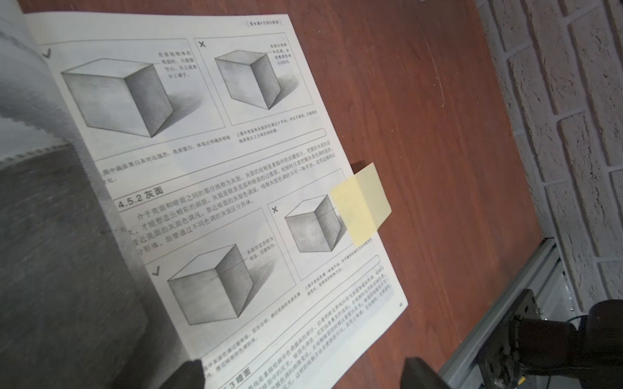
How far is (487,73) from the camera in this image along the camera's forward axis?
50.2 cm

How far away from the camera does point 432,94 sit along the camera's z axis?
1.219 ft

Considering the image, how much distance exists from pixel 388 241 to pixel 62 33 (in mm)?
268

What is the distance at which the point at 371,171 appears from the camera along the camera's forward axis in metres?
0.260

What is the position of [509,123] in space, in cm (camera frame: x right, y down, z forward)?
(37.7, -12.4, 52.2)

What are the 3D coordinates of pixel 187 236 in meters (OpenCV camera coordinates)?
(-0.073, 0.023, 0.154)

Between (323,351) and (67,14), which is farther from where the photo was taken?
(323,351)

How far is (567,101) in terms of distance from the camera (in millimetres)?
493

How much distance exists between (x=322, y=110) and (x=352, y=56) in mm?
91

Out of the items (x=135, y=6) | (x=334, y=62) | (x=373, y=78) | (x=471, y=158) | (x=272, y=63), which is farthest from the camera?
(x=471, y=158)

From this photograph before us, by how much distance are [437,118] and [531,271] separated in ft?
1.020

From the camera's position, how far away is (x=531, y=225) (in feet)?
1.635

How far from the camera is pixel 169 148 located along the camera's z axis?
158mm

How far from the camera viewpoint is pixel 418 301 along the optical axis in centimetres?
27.2

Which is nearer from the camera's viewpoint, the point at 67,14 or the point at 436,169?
the point at 67,14

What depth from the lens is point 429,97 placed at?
0.363 m

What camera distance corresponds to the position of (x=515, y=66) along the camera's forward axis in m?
0.539

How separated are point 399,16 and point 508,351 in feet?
1.410

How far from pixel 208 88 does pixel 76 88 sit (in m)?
0.068

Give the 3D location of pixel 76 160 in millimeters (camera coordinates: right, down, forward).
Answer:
(-117, -16, 131)

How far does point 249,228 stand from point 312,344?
93mm

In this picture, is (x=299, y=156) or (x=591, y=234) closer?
(x=299, y=156)

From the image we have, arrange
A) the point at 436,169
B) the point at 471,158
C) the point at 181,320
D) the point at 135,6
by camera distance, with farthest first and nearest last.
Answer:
the point at 471,158, the point at 436,169, the point at 135,6, the point at 181,320
